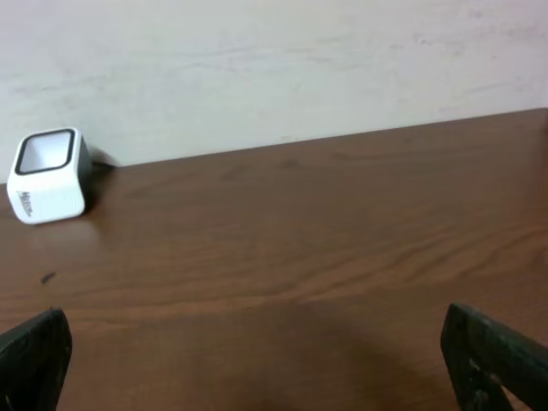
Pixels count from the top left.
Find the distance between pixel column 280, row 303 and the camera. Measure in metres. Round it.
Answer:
About 0.32 m.
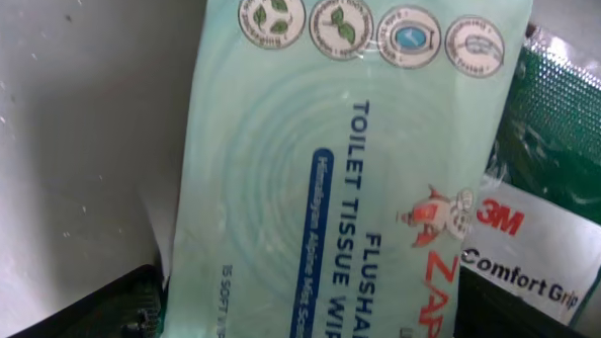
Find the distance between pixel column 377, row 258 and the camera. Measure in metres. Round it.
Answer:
About 0.07 m.
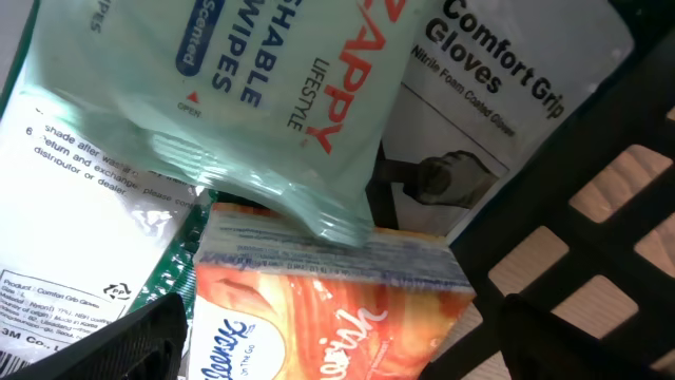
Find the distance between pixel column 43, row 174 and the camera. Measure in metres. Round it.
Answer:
About 0.09 m.
